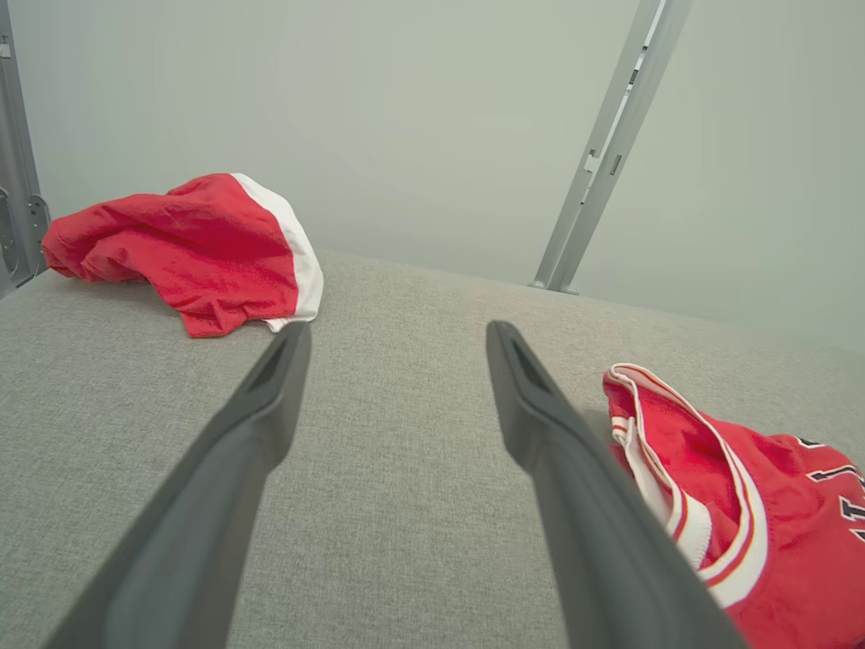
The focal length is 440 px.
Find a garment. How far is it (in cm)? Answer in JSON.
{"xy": [206, 240], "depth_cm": 36.5}
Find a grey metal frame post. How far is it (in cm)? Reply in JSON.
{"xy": [583, 208], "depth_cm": 80.8}
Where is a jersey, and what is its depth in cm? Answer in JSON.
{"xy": [806, 557], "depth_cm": 22.7}
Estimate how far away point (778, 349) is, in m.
0.523
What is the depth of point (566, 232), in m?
0.830
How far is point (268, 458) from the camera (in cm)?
8.0
